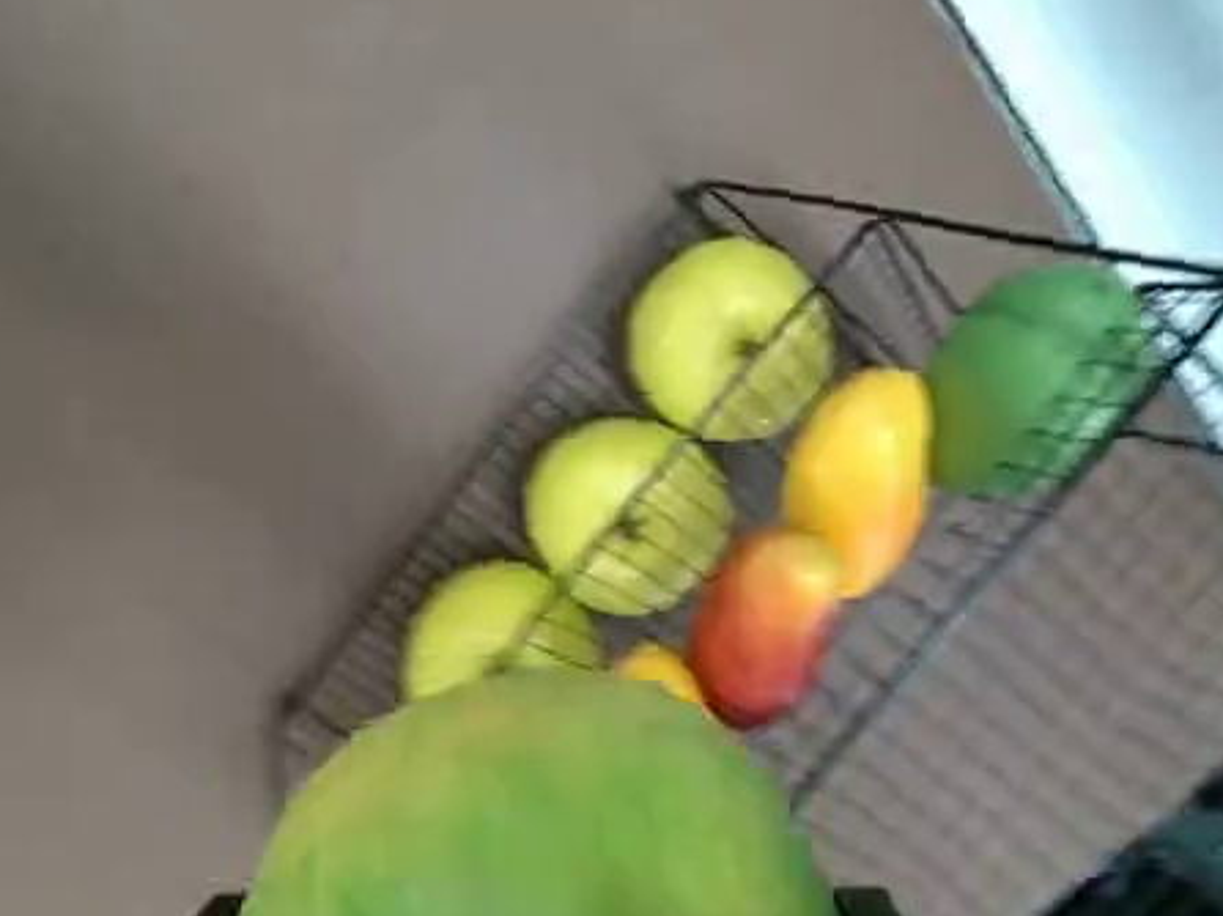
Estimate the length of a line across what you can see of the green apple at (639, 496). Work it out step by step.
Actual span: about 10.2 cm
Opposite edges: (561, 575), (693, 443)
Span in pixels = sqrt((693 - 561)^2 + (575 - 443)^2) = 187 px
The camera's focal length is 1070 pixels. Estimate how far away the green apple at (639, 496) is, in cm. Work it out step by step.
Depth = focal length * actual span / span in pixels = 1070 * 10.2 / 187 = 58.4 cm
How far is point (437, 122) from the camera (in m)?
0.607
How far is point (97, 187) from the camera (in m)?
0.585
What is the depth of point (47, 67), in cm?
56.9
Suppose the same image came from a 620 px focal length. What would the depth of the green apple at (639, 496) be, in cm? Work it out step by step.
Depth = focal length * actual span / span in pixels = 620 * 10.2 / 187 = 33.8 cm
